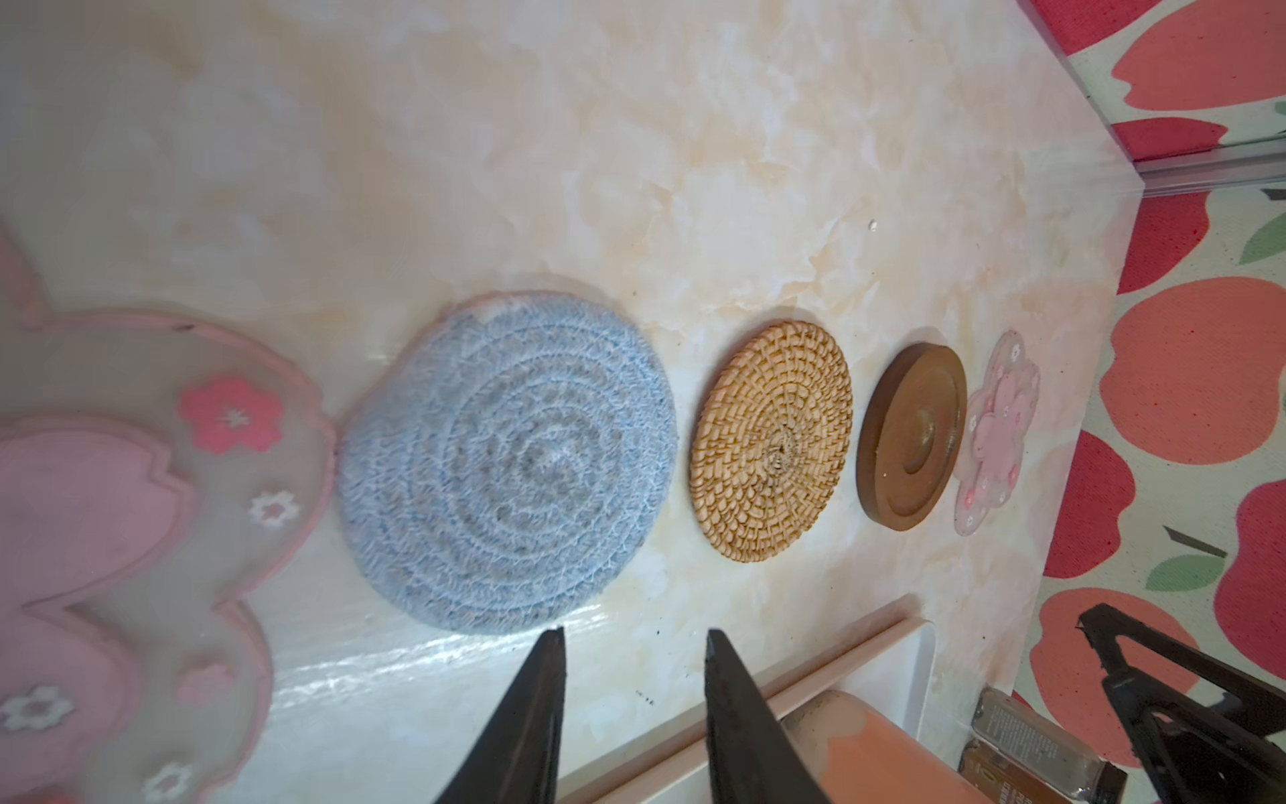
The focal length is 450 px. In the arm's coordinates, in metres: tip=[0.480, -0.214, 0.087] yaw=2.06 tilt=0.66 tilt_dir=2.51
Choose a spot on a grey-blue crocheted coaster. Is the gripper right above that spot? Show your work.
Grey-blue crocheted coaster: pixel (506, 450)
Spot straight below the gripper: (525, 528)
Offset right in the image ≈ -0.005 m
Offset up in the image ≈ 0.025 m
Image right, in the arm's axes = (cos(yaw), sin(yaw)) = (cos(2.06), sin(2.06)) = (-0.470, 0.883)
Image up, in the arm's axes = (-sin(yaw), cos(yaw)) = (-0.883, -0.470)
Move = offset right × image right + offset up × image up = -0.005 × (-0.470, 0.883) + 0.025 × (-0.883, -0.470) = (-0.020, -0.016) m
New position = tip + move = (0.480, -0.214) + (-0.020, -0.016) = (0.460, -0.230) m
Distance to move = √((-0.020)² + (-0.016)²) = 0.026 m
Lined up (within 0.02 m)? 0.026 ≥ 0.02, so no
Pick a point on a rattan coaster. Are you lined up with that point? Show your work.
Rattan coaster: pixel (774, 428)
Spot straight below the gripper: (525, 528)
Offset right in the image ≈ 0.118 m
Offset up in the image ≈ 0.013 m
Image right, in the arm's axes = (cos(yaw), sin(yaw)) = (cos(2.06), sin(2.06)) = (-0.470, 0.883)
Image up, in the arm's axes = (-sin(yaw), cos(yaw)) = (-0.883, -0.470)
Move = offset right × image right + offset up × image up = 0.118 × (-0.470, 0.883) + 0.013 × (-0.883, -0.470) = (-0.067, 0.098) m
New position = tip + move = (0.480, -0.214) + (-0.067, 0.098) = (0.413, -0.116) m
Distance to move = √((-0.067)² + 0.098²) = 0.119 m
Lined up (within 0.02 m)? 0.119 ≥ 0.02, so no
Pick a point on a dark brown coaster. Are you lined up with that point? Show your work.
Dark brown coaster: pixel (913, 425)
Spot straight below the gripper: (525, 528)
Offset right in the image ≈ 0.242 m
Offset up in the image ≈ -0.004 m
Image right, in the arm's axes = (cos(yaw), sin(yaw)) = (cos(2.06), sin(2.06)) = (-0.470, 0.883)
Image up, in the arm's axes = (-sin(yaw), cos(yaw)) = (-0.883, -0.470)
Move = offset right × image right + offset up × image up = 0.242 × (-0.470, 0.883) + (-0.004) × (-0.883, -0.470) = (-0.110, 0.216) m
New position = tip + move = (0.480, -0.214) + (-0.110, 0.216) = (0.370, 0.002) m
Distance to move = √((-0.110)² + 0.216²) = 0.242 m
Lined up (within 0.02 m)? 0.242 ≥ 0.02, so no
